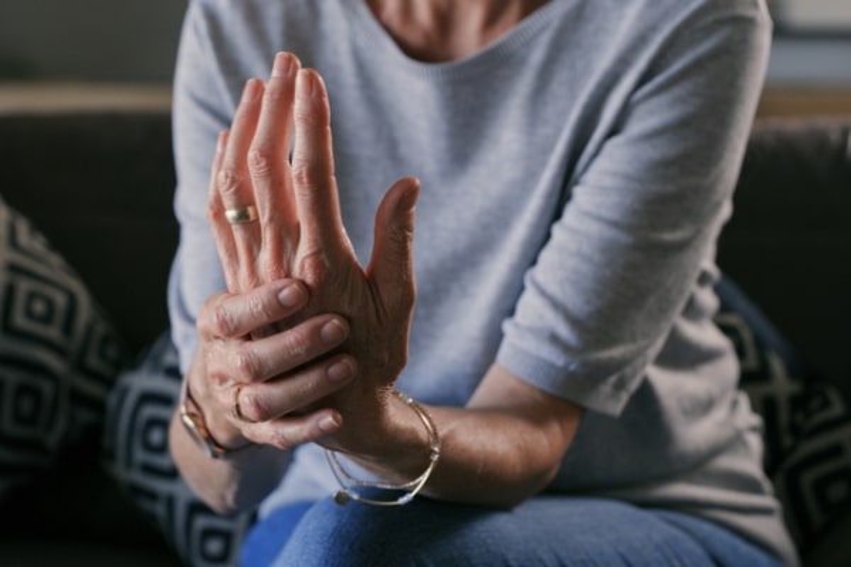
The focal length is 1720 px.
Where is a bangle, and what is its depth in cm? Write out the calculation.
Pixel: (406, 486)
Edge pixels: (336, 502), (437, 433)
Size in the image = sqrt((437 - 336)^2 + (502 - 433)^2) = 122 px
Physical size: about 5.8 cm
Distance from the camera = focal length * physical size / size in the image = 1720 * 5.8 / 122 = 81.8 cm
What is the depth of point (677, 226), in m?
0.85
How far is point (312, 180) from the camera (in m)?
0.71
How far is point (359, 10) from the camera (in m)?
0.91
